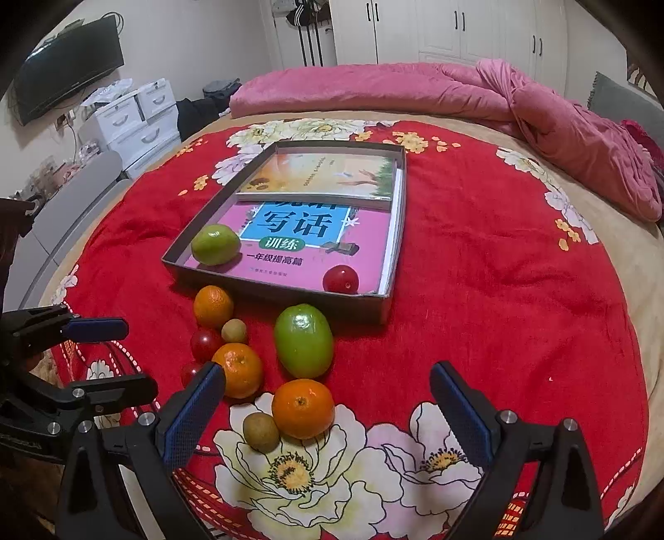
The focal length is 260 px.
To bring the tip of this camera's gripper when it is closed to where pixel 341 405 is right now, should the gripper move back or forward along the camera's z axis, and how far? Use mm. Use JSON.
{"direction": "forward", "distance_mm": 34}

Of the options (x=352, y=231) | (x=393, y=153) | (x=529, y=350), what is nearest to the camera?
(x=529, y=350)

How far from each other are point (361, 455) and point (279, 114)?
2.788 feet

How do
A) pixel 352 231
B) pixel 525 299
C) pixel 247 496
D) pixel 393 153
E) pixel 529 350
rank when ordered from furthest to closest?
pixel 393 153 → pixel 352 231 → pixel 525 299 → pixel 529 350 → pixel 247 496

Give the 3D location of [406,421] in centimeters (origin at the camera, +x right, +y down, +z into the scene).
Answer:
(5.0, 8.4, 14.4)

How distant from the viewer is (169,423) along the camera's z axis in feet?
0.209

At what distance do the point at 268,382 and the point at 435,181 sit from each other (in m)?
0.320

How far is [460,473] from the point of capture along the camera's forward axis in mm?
116

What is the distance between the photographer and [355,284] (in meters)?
0.196

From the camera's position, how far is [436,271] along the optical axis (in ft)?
0.720

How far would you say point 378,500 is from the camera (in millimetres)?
117

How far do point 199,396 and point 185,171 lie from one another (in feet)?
1.647

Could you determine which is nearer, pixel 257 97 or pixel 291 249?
pixel 291 249

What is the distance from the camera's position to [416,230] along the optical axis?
0.837ft

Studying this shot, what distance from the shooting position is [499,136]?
1.536ft

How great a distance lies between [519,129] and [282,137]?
2.180ft

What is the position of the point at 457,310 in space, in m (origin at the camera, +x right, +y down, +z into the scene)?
(0.107, 0.016, 0.193)

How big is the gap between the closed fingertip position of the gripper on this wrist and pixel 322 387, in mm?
38

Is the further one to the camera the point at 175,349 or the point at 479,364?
the point at 175,349

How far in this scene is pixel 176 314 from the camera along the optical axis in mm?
220

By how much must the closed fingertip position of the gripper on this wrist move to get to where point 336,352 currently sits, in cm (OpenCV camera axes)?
(0.5, 1.0, 5.9)

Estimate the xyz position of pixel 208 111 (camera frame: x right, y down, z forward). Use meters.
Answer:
(-0.812, -1.208, 1.257)

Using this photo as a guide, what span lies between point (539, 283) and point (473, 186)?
169mm

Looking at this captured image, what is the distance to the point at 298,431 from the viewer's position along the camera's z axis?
0.140m

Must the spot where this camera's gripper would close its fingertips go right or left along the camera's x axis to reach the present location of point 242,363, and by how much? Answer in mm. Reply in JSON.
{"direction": "left", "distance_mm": 63}

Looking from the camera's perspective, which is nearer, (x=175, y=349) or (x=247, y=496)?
(x=247, y=496)

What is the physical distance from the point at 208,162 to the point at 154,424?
1.677 feet
